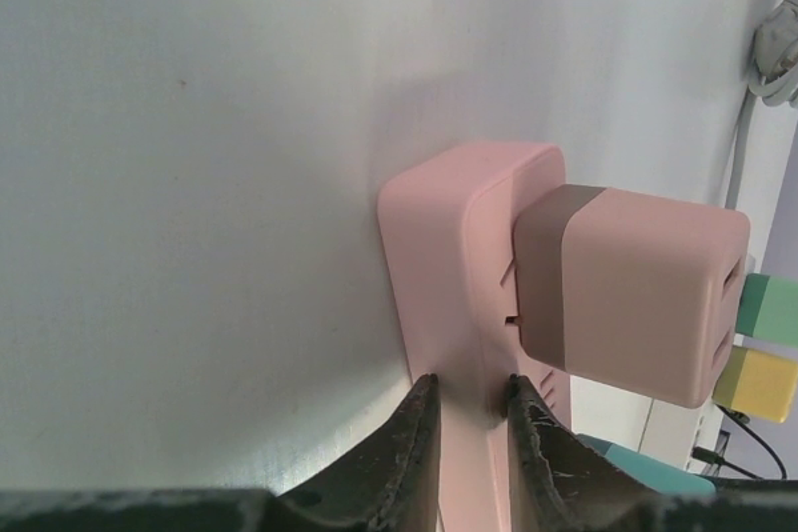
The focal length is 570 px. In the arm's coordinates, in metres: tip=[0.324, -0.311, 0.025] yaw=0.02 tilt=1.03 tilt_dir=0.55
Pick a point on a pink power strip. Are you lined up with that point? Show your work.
Pink power strip: pixel (450, 203)
Where the gripper would land if lowered straight down: (421, 367)
Error right in the image ~ -0.013 m (measured in the arm's xy plane; from this camera angle, the point appears right of the landing spot)
Error up in the image ~ 0.051 m
Image right, in the arm's axes = (cos(yaw), sin(yaw)) = (cos(0.02), sin(0.02)) = (1.000, 0.020)
Image up, in the arm's axes = (-sin(yaw), cos(yaw)) = (-0.020, 1.000)
Move = error right * image right + error up * image up = -0.013 * (1.000, 0.020) + 0.051 * (-0.020, 1.000) = (-0.014, 0.051) m
New position = tip + move = (0.324, -0.311) + (-0.014, 0.051) = (0.310, -0.260) m
Distance to move = sqrt((-0.014)**2 + 0.051**2) = 0.053 m
Lined up (within 0.02 m)? 0.053 >= 0.02, so no
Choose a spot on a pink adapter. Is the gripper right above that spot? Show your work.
Pink adapter: pixel (620, 262)
Where the gripper would land if lowered straight down: (421, 367)
Error right in the image ~ 0.001 m
Error up in the image ~ 0.040 m
Image right, in the arm's axes = (cos(yaw), sin(yaw)) = (cos(0.02), sin(0.02)) = (1.000, 0.020)
Image up, in the arm's axes = (-sin(yaw), cos(yaw)) = (-0.020, 1.000)
Move = error right * image right + error up * image up = 0.001 * (1.000, 0.020) + 0.040 * (-0.020, 1.000) = (0.000, 0.040) m
New position = tip + move = (0.324, -0.311) + (0.000, 0.040) = (0.324, -0.271) m
Distance to move = sqrt(0.000**2 + 0.040**2) = 0.040 m
Lined up (within 0.02 m)? 0.040 >= 0.02, so no
